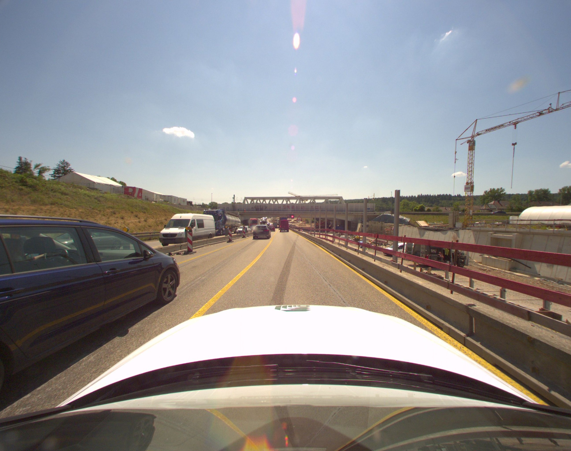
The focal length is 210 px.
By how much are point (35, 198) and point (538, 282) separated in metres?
46.4

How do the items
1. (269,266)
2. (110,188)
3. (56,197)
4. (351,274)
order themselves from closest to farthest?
(351,274), (269,266), (56,197), (110,188)

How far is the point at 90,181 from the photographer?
40.1 meters

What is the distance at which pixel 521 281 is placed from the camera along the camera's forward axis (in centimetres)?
1940

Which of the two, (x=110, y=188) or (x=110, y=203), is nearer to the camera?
(x=110, y=203)

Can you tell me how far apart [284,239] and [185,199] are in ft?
218

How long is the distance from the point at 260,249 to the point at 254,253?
167 centimetres

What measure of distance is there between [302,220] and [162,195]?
47.7 metres

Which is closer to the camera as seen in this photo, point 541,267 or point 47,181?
point 541,267

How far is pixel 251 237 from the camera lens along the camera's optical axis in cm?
2732

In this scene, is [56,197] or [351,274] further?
[56,197]

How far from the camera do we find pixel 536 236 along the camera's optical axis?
24039 mm

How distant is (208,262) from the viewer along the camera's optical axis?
8953 mm

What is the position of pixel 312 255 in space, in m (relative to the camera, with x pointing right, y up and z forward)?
(1.18, -1.54, 10.86)

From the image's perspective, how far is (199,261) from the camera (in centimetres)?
925

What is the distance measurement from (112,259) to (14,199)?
25.8m

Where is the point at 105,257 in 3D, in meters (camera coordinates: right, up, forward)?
(-2.52, -0.46, 2.93)

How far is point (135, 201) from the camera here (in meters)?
34.6

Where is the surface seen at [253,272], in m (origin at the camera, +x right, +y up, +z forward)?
(-1.15, -1.53, 6.81)

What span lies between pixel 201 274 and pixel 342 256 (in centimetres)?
551

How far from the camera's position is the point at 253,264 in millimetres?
8383

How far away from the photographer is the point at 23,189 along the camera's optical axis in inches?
771

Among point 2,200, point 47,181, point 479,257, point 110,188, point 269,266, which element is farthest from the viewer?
point 110,188
